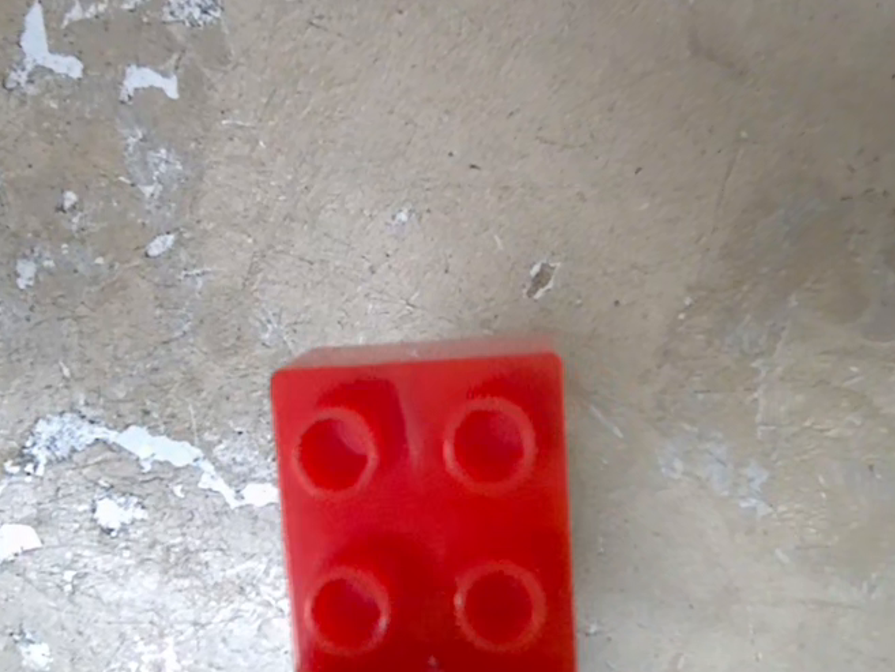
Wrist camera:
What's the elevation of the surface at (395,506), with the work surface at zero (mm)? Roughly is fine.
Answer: 137 millimetres.
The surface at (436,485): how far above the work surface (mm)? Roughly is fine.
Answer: 137 millimetres.
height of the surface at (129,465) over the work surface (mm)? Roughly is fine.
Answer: 0 millimetres.
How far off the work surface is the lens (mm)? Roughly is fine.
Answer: 234 millimetres.
